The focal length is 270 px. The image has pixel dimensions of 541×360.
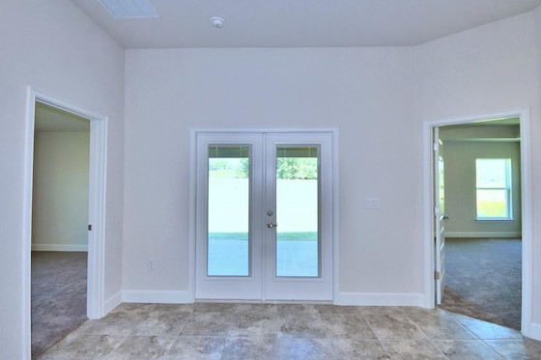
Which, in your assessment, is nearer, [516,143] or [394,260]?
[394,260]

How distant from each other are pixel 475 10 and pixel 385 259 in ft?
8.96

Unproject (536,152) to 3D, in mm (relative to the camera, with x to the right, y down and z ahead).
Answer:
(2498, -267, 2533)

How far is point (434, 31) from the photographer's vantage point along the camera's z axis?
9.54 ft

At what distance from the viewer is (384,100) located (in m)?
3.25

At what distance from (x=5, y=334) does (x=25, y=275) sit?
0.38 m

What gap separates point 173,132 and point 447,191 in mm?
7202

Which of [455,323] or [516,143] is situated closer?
[455,323]

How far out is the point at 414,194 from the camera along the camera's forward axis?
3.24 m

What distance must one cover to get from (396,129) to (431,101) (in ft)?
1.58

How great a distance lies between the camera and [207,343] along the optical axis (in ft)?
8.21

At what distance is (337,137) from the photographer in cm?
326

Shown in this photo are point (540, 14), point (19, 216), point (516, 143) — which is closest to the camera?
point (19, 216)

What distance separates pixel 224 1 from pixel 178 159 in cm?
179

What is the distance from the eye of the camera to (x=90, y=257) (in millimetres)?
2943

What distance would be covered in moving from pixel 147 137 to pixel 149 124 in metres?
0.17

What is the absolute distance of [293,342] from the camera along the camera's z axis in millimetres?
2523

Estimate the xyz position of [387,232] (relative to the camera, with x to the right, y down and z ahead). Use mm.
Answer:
(1409, 621, 3267)

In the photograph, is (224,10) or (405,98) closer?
(224,10)

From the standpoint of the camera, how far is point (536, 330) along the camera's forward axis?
101 inches

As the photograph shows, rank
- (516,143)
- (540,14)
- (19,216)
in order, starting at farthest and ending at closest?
1. (516,143)
2. (540,14)
3. (19,216)

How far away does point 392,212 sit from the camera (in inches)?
129

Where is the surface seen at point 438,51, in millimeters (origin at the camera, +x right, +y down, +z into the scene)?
(1928, -1482, 3071)
